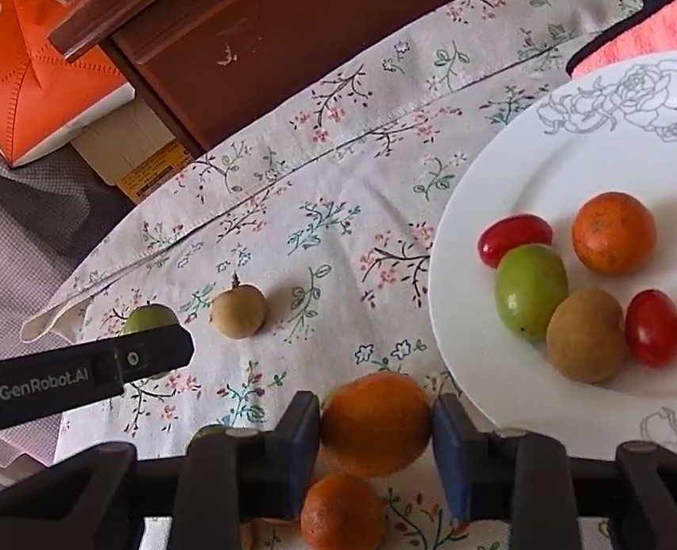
Q1. At what distance from the camera does the surface at 583,264 appear? Reply in plain English.
A1. Maybe 8.0 inches.

Q2. The surface at 181,540 is how far from the camera? Reply in plain English.
A2. Roughly 2.5 inches.

Q3. Tell me if the surface at 361,509 is nearer to the camera than 3 inches.
A3. No.

Q4. What is the depth value of the surface at 299,18? Reply in plain English.
A4. 15.1 inches from the camera.

Q5. Measure the straight-line distance from the surface at 583,264 to the surface at 211,352. Reply in plain English.
A5. I'd say 7.9 inches.

Q6. Find the distance between the surface at 128,124 and the camera. Reply in plain English.
A6. It's 21.6 inches away.

